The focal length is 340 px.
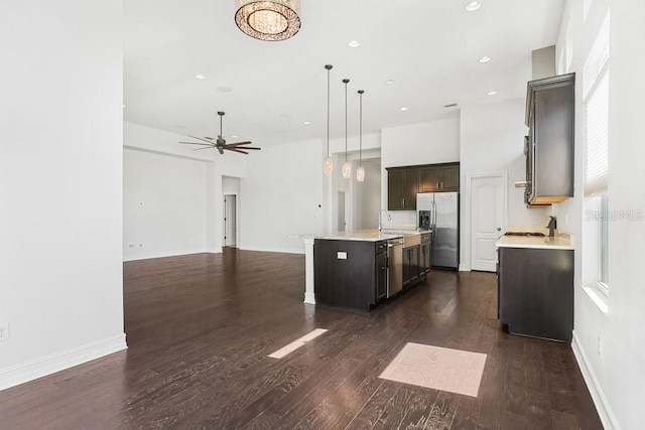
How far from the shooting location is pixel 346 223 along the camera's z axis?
11.7 m

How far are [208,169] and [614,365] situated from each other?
419 inches

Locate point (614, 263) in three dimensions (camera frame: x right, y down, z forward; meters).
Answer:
(1.54, 0.26, 1.81)

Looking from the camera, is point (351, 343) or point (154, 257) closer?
point (351, 343)

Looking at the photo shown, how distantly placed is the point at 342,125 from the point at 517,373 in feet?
23.7

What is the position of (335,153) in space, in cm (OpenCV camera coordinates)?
(39, -192, 1066)

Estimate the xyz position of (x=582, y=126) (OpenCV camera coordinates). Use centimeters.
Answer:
(213, -73, 280)

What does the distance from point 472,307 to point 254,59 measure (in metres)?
4.58

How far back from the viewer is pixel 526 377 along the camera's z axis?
2.49 m

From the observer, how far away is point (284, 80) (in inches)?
228

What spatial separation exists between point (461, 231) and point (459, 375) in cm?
539

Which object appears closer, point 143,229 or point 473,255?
point 473,255

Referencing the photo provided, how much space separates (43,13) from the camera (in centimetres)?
252

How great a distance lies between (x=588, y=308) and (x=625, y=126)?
151 cm

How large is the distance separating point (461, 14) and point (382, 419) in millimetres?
4133

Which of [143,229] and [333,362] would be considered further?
[143,229]

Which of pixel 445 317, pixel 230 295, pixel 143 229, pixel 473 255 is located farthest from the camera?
pixel 143 229

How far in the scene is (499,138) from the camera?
23.0ft

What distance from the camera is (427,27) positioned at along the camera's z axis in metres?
4.16

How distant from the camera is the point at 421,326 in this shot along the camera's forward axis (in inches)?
143

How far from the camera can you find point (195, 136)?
9633mm

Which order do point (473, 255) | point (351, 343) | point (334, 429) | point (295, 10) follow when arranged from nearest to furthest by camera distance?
point (334, 429), point (295, 10), point (351, 343), point (473, 255)

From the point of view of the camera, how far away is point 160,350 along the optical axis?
2996mm
